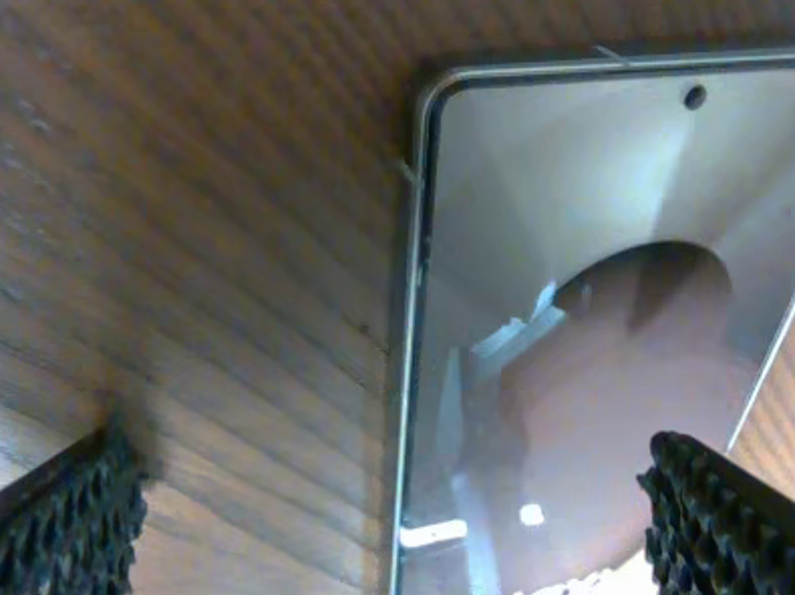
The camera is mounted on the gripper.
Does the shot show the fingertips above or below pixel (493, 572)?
above
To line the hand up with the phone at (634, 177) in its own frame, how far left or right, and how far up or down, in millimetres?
right: 34; up: 38
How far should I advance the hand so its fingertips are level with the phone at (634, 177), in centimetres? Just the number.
2.0
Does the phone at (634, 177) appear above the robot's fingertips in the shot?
yes
